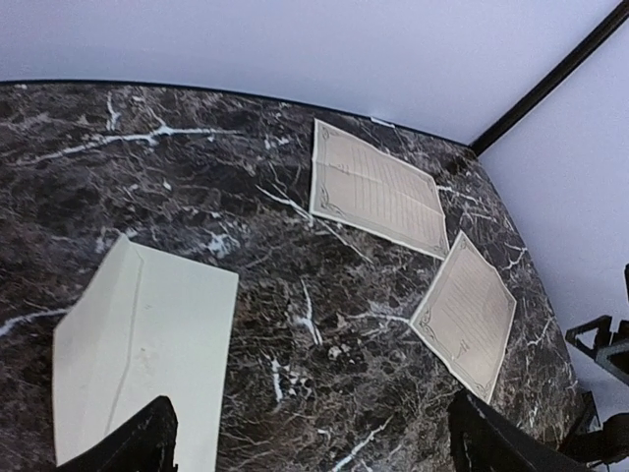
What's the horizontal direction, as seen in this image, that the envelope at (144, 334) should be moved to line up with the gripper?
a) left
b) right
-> b) right
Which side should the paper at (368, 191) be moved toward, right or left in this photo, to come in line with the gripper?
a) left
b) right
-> a) left
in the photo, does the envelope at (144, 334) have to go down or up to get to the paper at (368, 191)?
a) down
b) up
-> b) up
